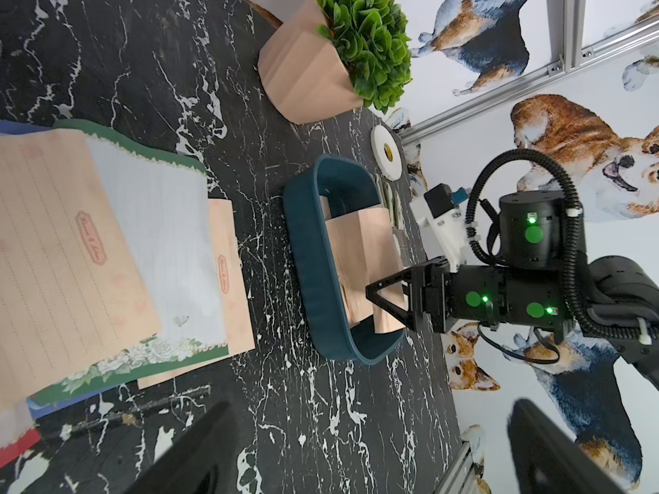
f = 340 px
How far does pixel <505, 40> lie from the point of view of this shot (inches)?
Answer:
Roughly 23.9 inches.
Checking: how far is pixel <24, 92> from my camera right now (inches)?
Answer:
About 9.6 inches from the camera.
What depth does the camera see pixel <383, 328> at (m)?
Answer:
The depth is 0.423 meters.
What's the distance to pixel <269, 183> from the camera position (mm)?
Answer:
It's roughly 410 millimeters from the lens.
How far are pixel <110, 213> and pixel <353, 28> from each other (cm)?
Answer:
27.5 centimeters or so.
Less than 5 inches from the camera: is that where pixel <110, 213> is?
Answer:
no
